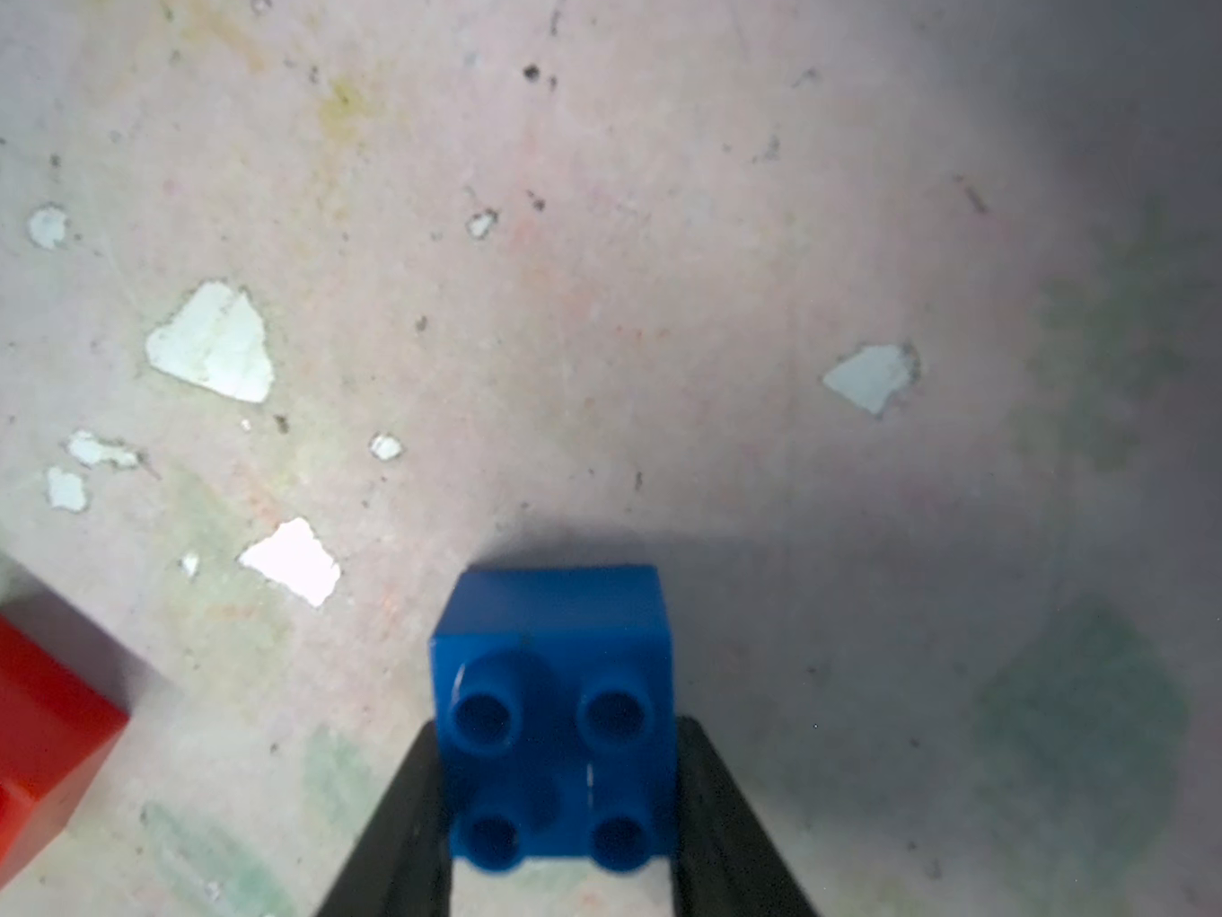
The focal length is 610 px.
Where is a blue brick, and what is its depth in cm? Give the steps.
Position in the image: (551, 649)
Endpoints: (437, 723), (674, 718)
Size in the image = √((674 - 437)² + (723 - 718)²) = 237 px
True size ≈ 3.1 cm
Distance from the camera = focal length · true size / size in the image = 610 · 3.1 / 237 = 8.0 cm
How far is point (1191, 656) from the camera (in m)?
0.090
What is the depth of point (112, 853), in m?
0.116
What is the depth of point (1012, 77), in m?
0.081
